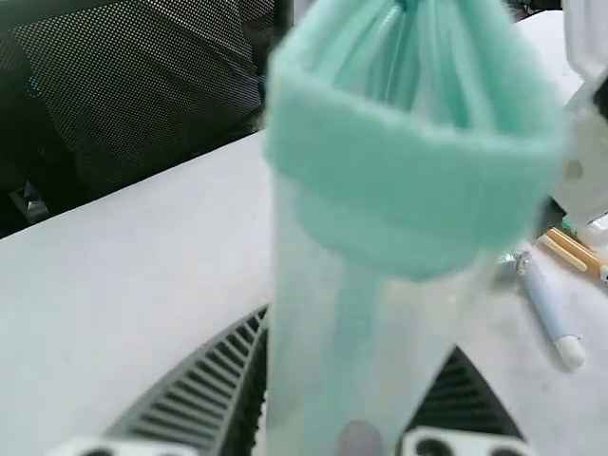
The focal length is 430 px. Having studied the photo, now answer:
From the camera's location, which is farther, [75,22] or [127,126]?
[127,126]

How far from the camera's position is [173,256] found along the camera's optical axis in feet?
1.15

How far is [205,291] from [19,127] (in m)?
0.35

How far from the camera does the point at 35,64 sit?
46.8 cm

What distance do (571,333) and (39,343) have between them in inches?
13.46

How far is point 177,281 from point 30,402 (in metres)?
0.12

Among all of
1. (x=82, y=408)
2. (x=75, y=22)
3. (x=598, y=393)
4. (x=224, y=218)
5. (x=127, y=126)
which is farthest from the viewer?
(x=127, y=126)

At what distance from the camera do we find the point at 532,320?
9.85 inches

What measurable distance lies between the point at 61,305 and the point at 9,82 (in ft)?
0.94

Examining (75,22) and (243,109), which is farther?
(243,109)

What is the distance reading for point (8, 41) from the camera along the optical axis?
443 mm

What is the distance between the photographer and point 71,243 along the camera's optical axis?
0.39 metres

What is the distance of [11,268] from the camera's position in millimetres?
374

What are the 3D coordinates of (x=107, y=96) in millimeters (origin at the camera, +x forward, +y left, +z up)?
(533, 243, 165)

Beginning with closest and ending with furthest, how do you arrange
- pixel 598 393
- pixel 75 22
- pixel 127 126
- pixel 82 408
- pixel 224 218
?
pixel 598 393 < pixel 82 408 < pixel 224 218 < pixel 75 22 < pixel 127 126

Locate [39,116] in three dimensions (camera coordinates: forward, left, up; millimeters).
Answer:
(499, 307, 132)

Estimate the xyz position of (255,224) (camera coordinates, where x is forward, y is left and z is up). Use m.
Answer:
(0.364, 0.042, 0.005)

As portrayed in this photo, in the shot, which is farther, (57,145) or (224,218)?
(57,145)

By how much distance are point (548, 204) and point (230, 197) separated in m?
0.27

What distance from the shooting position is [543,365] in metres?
0.23

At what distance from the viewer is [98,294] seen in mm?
334

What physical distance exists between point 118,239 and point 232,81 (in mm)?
349

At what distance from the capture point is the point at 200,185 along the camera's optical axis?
1.392 feet
